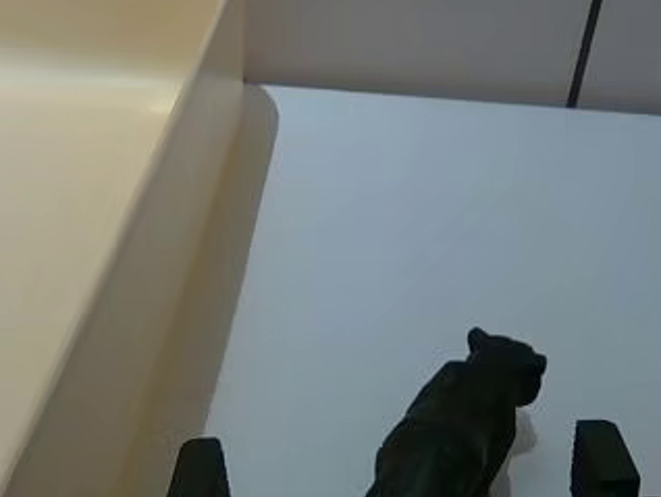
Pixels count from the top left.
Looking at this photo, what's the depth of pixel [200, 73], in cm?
Seen from the camera, pixel [200, 73] lies at a depth of 25.2 centimetres.

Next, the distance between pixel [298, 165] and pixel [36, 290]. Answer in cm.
Measured point to point, pixel [298, 165] and pixel [36, 290] are 11.4 centimetres apart.

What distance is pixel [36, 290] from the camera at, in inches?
In camera coordinates, pixel [36, 290] has a depth of 11.5 inches.

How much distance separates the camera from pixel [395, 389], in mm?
The z-distance from the camera to pixel [395, 389] is 262 millimetres.

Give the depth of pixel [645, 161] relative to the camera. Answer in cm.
Pixel [645, 161] lies at roughly 36.0 centimetres from the camera.

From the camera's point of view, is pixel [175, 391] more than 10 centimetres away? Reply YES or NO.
YES

